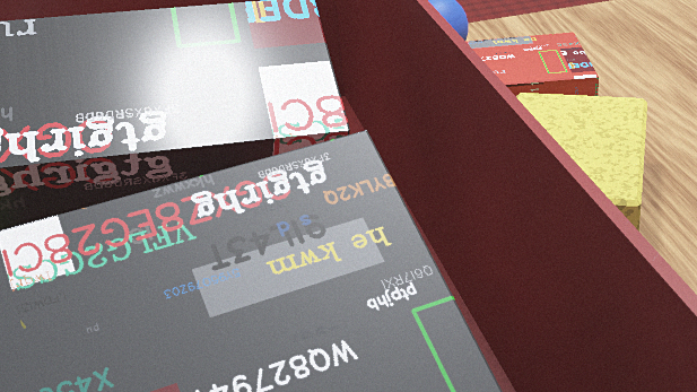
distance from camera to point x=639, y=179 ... 450 mm
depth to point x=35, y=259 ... 252 mm
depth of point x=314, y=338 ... 248 mm
